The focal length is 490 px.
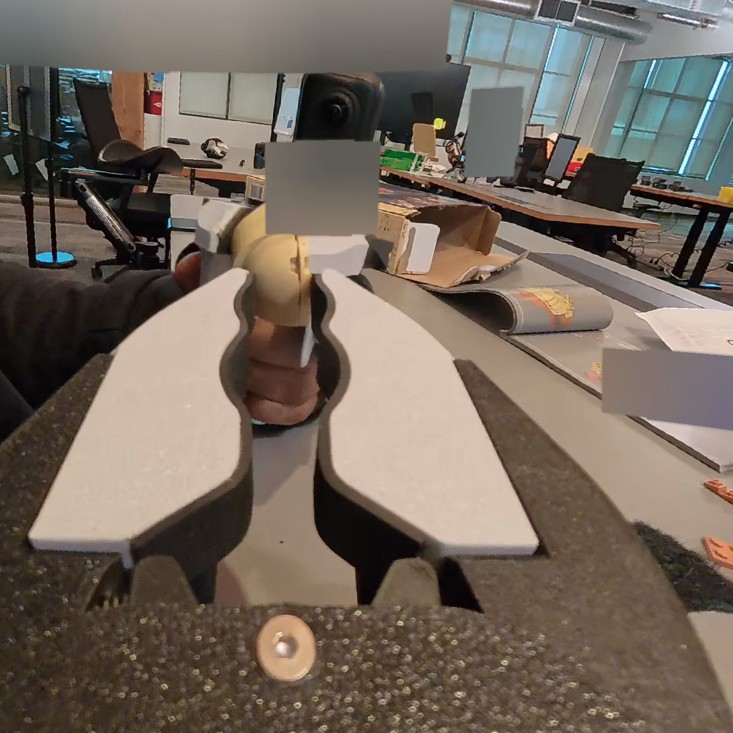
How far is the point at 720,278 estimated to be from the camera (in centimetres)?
534.3

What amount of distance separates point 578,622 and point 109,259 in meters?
3.084

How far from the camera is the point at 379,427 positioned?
8.3 cm

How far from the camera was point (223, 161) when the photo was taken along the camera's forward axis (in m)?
2.176

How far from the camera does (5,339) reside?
0.899ft

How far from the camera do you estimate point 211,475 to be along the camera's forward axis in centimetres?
7.1

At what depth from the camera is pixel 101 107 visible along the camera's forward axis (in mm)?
2046

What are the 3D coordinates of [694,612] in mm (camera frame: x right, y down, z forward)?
(133, 100, 249)

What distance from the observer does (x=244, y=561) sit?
0.209 metres

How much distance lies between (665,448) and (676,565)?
118 millimetres

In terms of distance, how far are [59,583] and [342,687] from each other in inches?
1.36

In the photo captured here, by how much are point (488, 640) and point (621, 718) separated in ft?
0.039

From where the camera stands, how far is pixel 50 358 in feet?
0.920

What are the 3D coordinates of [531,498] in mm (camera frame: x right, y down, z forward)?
(22, 18, 77)

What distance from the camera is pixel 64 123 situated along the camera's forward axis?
326.3 cm

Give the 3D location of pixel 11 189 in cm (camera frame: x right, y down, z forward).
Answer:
(-320.6, -159.1, 375.4)
